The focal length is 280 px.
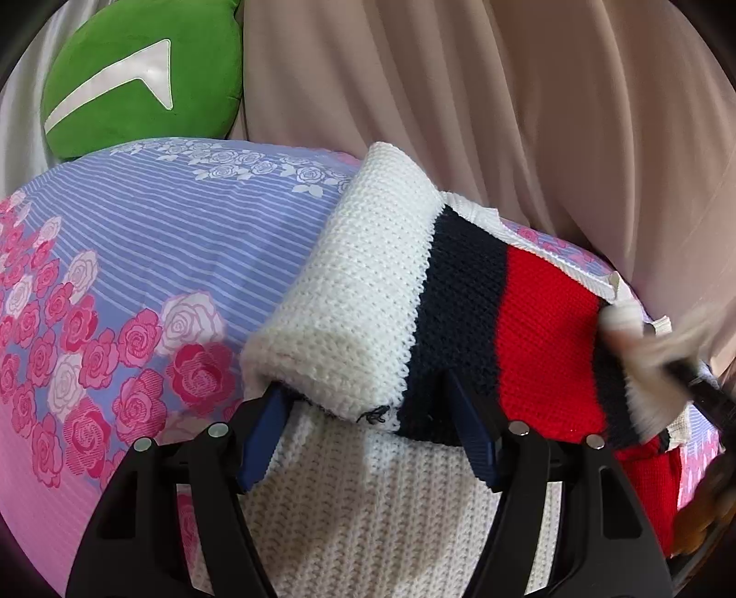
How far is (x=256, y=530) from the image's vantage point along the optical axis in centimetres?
6.9

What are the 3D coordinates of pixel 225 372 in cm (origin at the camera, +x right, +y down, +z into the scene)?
(-5.6, 2.8, 10.0)

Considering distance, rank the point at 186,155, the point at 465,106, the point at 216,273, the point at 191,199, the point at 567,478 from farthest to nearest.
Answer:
the point at 465,106 > the point at 186,155 > the point at 191,199 > the point at 216,273 > the point at 567,478

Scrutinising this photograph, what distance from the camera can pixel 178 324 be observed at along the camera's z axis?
105mm

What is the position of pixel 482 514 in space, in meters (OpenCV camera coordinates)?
(0.047, 0.086, 0.084)

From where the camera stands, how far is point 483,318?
0.126 meters

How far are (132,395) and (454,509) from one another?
0.443 ft

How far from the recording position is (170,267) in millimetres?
119

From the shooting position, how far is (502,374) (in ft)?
0.379

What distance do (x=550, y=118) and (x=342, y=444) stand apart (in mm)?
339

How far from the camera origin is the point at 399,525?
0.080 metres

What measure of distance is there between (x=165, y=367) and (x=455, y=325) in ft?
0.407

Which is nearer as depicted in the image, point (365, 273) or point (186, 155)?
point (365, 273)

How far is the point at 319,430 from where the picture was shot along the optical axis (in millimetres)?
96

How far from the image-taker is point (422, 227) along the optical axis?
13.9 centimetres

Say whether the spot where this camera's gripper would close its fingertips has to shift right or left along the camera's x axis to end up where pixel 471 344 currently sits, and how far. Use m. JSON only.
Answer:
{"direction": "right", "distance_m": 0.046}

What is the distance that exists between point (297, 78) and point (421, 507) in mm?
376

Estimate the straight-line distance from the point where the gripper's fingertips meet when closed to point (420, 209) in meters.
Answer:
0.089

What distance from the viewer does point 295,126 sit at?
28.6cm

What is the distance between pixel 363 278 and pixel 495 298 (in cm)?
7.2

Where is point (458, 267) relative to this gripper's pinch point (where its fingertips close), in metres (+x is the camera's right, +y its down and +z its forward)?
(0.046, -0.052, 0.006)

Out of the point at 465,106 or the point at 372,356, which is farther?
the point at 465,106

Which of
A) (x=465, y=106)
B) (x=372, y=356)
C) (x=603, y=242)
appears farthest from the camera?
(x=603, y=242)

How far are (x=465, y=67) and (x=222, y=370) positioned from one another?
325 mm

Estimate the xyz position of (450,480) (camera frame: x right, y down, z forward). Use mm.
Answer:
(33, 71, 93)

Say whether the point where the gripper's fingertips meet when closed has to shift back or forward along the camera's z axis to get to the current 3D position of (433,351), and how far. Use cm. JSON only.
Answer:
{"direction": "back", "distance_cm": 2.0}
